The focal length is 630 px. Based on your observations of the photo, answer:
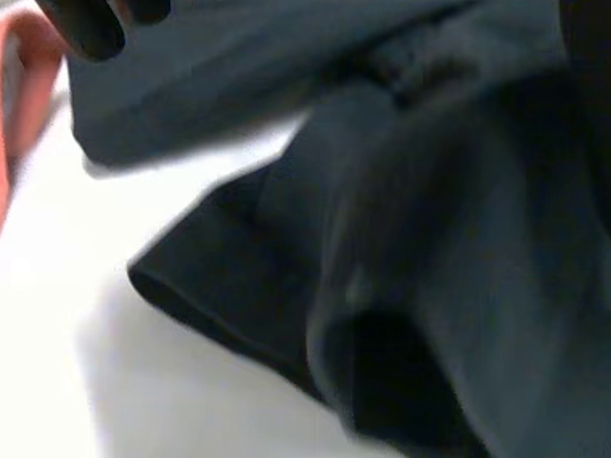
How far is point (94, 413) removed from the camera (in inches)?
7.61

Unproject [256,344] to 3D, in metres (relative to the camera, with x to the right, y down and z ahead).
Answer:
(-0.015, 0.035, 0.193)

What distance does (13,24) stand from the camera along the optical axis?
27.7cm

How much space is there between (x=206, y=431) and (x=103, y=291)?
0.068m

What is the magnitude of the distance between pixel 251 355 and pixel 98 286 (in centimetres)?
6.6

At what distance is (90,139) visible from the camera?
27.2 cm

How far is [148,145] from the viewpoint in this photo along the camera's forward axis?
0.273m

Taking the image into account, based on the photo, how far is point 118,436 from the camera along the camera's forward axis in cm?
18.7

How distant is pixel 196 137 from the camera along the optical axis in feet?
0.883

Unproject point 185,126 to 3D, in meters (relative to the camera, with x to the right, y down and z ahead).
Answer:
(-0.051, -0.044, 0.270)

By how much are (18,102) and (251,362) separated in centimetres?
18.5

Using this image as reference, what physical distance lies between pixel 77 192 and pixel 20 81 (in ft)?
0.257

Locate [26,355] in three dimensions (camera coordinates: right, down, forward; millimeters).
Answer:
(-91, 41, 211)

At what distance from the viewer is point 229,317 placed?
0.650 feet

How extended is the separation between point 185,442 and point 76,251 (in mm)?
92

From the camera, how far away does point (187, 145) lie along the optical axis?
0.269m

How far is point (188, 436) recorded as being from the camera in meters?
0.184
